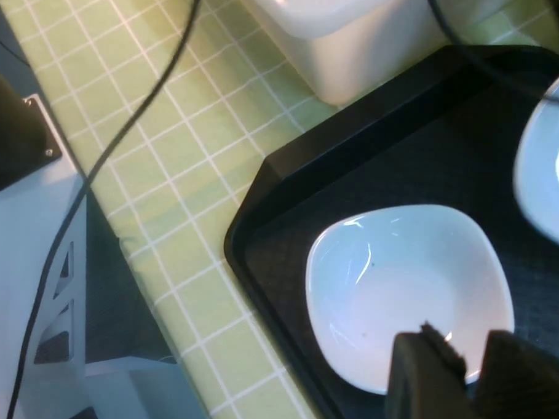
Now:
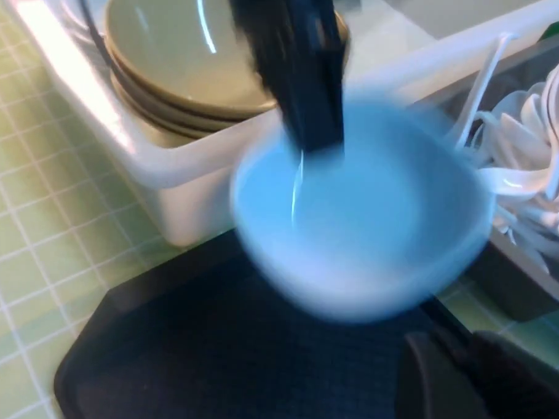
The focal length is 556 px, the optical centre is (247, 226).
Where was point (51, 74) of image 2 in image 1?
out of view
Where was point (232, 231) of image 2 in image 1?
[392, 82]
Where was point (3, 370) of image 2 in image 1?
[177, 238]
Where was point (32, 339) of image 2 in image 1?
[199, 209]
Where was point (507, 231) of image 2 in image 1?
out of view
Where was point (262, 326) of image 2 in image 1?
[431, 184]
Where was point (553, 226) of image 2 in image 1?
out of view
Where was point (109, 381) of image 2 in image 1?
[275, 245]
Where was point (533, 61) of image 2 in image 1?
out of view
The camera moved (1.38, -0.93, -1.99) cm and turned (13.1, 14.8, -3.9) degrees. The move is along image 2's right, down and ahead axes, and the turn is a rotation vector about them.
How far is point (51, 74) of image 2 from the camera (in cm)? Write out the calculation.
Same point in image 1: out of view, so can't triangulate
Estimated depth: about 45.9 cm
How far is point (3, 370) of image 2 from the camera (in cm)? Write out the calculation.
Same point in image 1: (177, 238)
Lens distortion: small
With the camera's turn undone = (177, 238) rotated by (-13.1, -14.8, 3.9) degrees = (12, 364)
Disparity in x = 12 - 3 = 9 px, too small to triangulate
Estimated depth: about 43.9 cm
